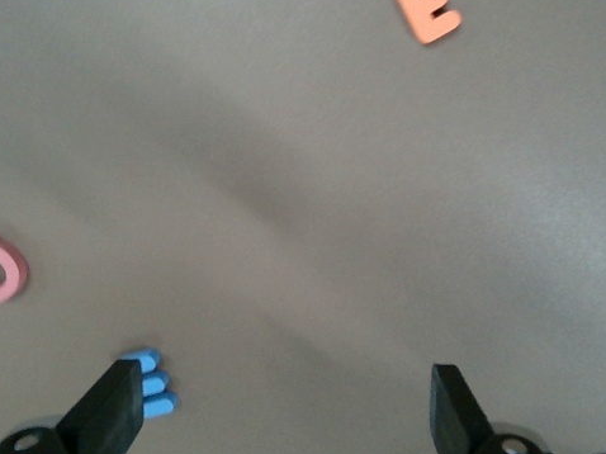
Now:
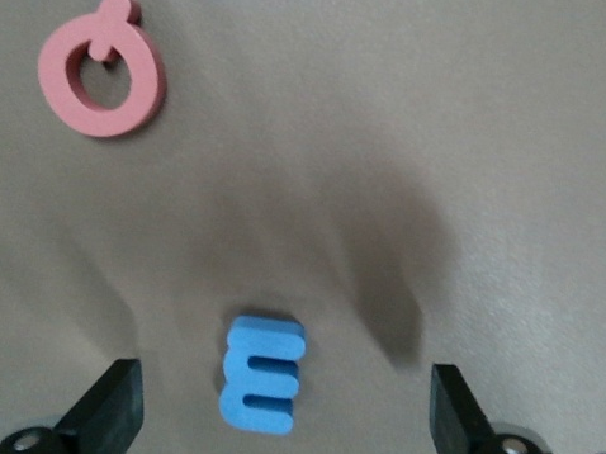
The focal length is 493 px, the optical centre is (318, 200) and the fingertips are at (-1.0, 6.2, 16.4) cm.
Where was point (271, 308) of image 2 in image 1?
[134, 345]
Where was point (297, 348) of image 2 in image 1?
[150, 363]
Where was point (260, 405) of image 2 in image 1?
[149, 400]
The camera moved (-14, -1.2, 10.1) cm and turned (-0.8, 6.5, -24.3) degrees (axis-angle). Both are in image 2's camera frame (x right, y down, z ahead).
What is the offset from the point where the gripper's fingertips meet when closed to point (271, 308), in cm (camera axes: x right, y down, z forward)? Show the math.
Match in image 1: (134, 345)
Lens distortion: small
Without the rotation = (134, 345) rotated by (0.8, -6.5, 24.3) degrees = (24, 240)
Disparity in x = 24 - 271 = -247 px
Pixels from centre = 24 - 318 = -294 px
Depth = (focal length × move right - pixels from centre × move ahead) / disparity = (493 × (-14) - (-294) × 10.1) / (-247) = (-6902 - (-2969.4)) / (-247) = -3932.6 / (-247) = 15.9 cm
Right of the camera = (x - centre x) × depth / focal length = (271 - 318) × 15.9 / 493 = -1.5 cm
Down from the camera = (y - centre y) × depth / focal length = (308 - 200) × 15.9 / 493 = 3.5 cm
Offset = (right, down, depth) - fingertips = (-1.5, 3.5, 15.9) - (-1.0, 6.2, 16.4) = (-0.5, -2.7, -0.5) cm
Is that point where the fingertips would close? no
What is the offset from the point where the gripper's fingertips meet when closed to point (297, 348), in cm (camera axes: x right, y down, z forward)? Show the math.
Match in image 1: (150, 363)
Lens distortion: small
Without the rotation = (150, 363) rotated by (0.8, -6.5, 24.3) degrees = (32, 264)
Disparity in x = 32 - 297 = -265 px
Pixels from centre = 32 - 318 = -286 px
Depth = (focal length × move right - pixels from centre × move ahead) / disparity = (493 × (-14) - (-286) × 10.1) / (-265) = (-6902 - (-2888.6)) / (-265) = -4013.4 / (-265) = 15.1 cm
Right of the camera = (x - centre x) × depth / focal length = (297 - 318) × 15.1 / 493 = -0.6 cm
Down from the camera = (y - centre y) × depth / focal length = (348 - 200) × 15.1 / 493 = 4.5 cm
Offset = (right, down, depth) - fingertips = (-0.6, 4.5, 15.1) - (-1.0, 6.2, 16.4) = (0.4, -1.7, -1.3) cm
Is that point where the fingertips would close? maybe
